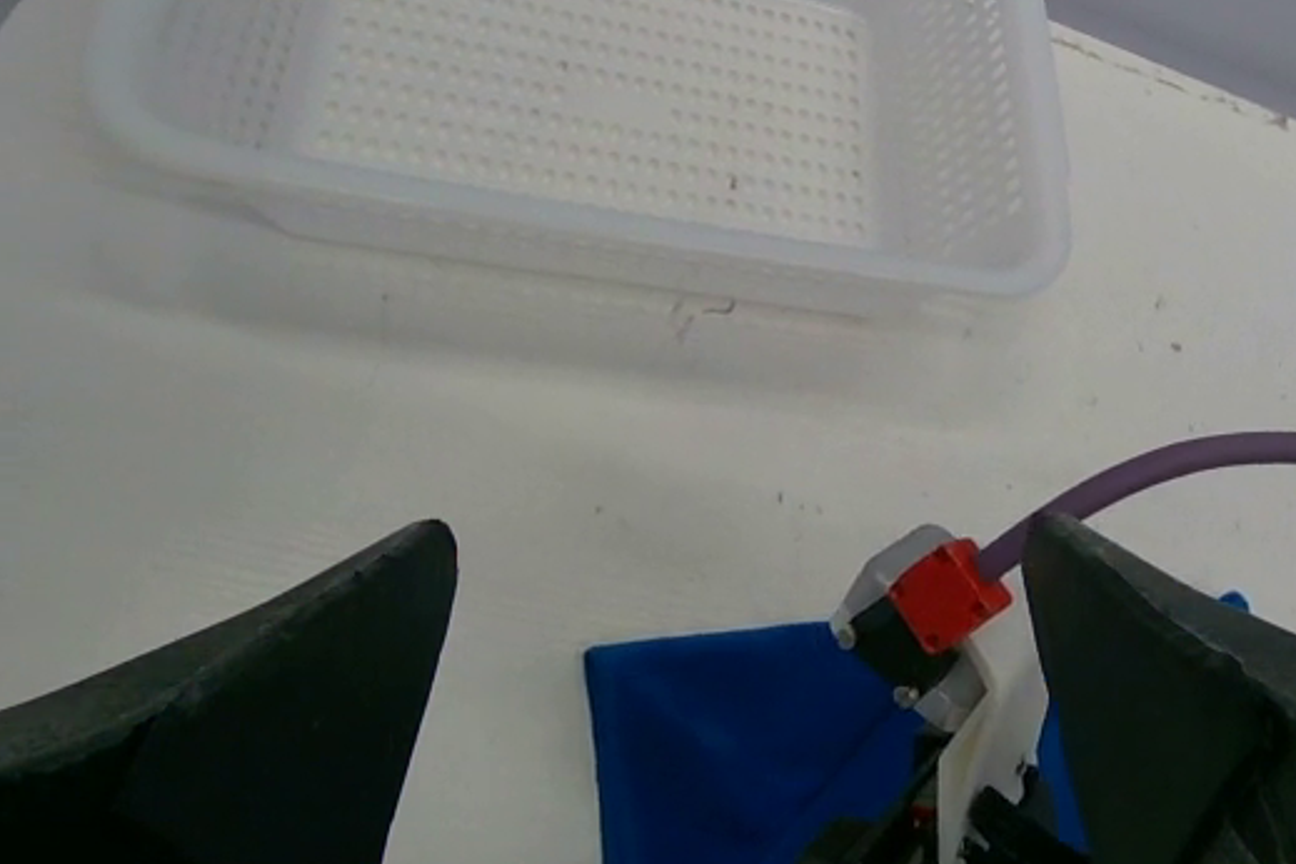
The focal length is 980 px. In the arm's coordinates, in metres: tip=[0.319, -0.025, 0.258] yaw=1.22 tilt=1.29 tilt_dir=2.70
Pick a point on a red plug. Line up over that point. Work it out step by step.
Red plug: at (942, 590)
Spot straight below the gripper: (568, 702)
Error right in the image ~ 0.062 m
Error up in the image ~ 0.007 m
Image right, in the arm's axes = (cos(yaw), sin(yaw)) = (cos(1.22), sin(1.22)) = (0.344, 0.939)
Image up, in the arm's axes = (-sin(yaw), cos(yaw)) = (-0.939, 0.344)
Move = error right * image right + error up * image up = 0.062 * (0.344, 0.939) + 0.007 * (-0.939, 0.344) = (0.015, 0.061) m
New position = tip + move = (0.319, -0.025) + (0.015, 0.061) = (0.334, 0.036) m
Distance to move = sqrt(0.015**2 + 0.061**2) = 0.063 m
Already lined up (within 0.02 m)? 0.063 >= 0.02, so no
